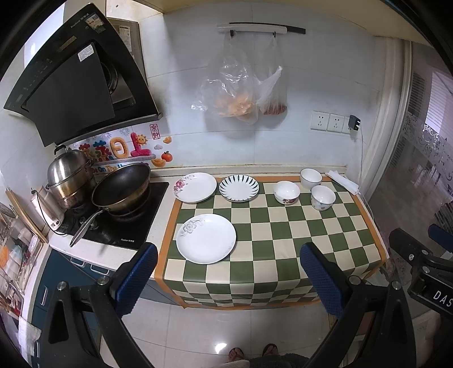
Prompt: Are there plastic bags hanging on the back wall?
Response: Yes, plastic bags hang from a rail on the back wall.

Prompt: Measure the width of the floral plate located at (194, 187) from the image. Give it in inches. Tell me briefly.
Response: Approximately 8.2 inches.

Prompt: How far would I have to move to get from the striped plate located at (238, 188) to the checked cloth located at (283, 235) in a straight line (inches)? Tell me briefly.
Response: Roughly 12.1 inches in a straight line.

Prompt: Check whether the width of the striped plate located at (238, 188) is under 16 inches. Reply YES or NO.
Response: YES

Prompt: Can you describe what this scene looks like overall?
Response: It is a kitchen seen through a wide-angle lens, with a counter or table covered in a green and white checkered pattern holding plates and bowls. To the left is a stove with a dark pan and a metal pot under a black range hood, and plastic bags hang on the white wall at the back. Dark gripper parts show along the lower and right edges.

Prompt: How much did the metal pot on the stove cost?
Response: Can't tell from the photo.

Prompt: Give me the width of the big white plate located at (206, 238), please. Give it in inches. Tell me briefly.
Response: Probably around 8.4 inches.

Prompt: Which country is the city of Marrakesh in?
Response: Marrakesh is in Morocco.

